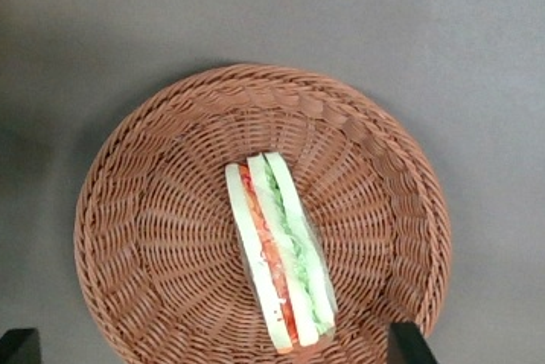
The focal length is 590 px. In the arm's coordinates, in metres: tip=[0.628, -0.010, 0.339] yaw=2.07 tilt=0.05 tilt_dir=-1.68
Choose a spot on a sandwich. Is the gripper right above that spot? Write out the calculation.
Sandwich: at (280, 245)
Going straight down, the gripper lands at: (296, 147)
Gap right in the picture ≈ -0.010 m
Gap up in the picture ≈ -0.060 m
Picture right, in the arm's axes = (cos(yaw), sin(yaw)) = (cos(2.07), sin(2.07)) = (-0.479, 0.878)
Picture up, in the arm's axes = (-sin(yaw), cos(yaw)) = (-0.878, -0.479)
Move = gap right × picture right + gap up × picture up = -0.010 × (-0.479, 0.878) + (-0.060) × (-0.878, -0.479) = (0.057, 0.020) m
New position = tip + move = (0.628, -0.010) + (0.057, 0.020) = (0.685, 0.010) m
Length of the move = √(0.057² + 0.020²) = 0.060 m
Lined up (within 0.02 m)? 0.060 ≥ 0.02, so no
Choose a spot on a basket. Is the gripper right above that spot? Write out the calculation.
Basket: at (159, 250)
Going straight down, the gripper lands at: (296, 147)
Gap right in the picture ≈ -0.118 m
Gap up in the picture ≈ -0.089 m
Picture right, in the arm's axes = (cos(yaw), sin(yaw)) = (cos(2.07), sin(2.07)) = (-0.479, 0.878)
Picture up, in the arm's axes = (-sin(yaw), cos(yaw)) = (-0.878, -0.479)
Move = gap right × picture right + gap up × picture up = -0.118 × (-0.479, 0.878) + (-0.089) × (-0.878, -0.479) = (0.135, -0.061) m
New position = tip + move = (0.628, -0.010) + (0.135, -0.061) = (0.763, -0.071) m
Length of the move = √(0.135² + (-0.061)²) = 0.148 m
Lined up (within 0.02 m)? 0.148 ≥ 0.02, so no
